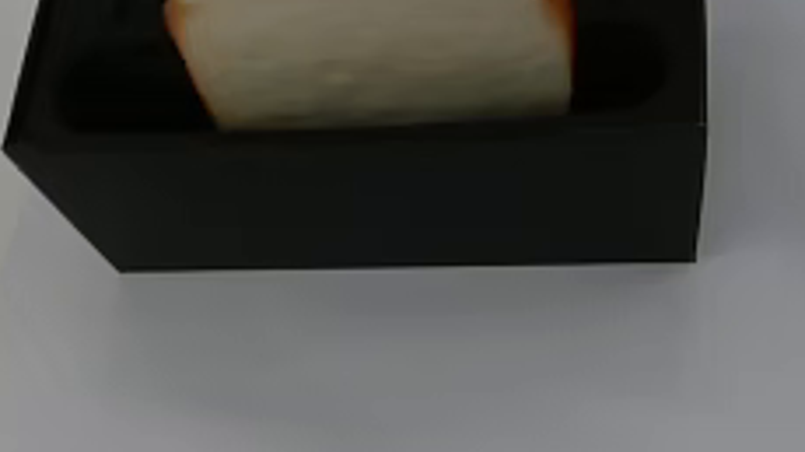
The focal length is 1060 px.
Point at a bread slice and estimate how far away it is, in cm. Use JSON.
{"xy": [295, 36], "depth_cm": 27.5}
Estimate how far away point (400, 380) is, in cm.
33.6
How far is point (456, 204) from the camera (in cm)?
31.4
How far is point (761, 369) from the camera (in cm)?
32.6
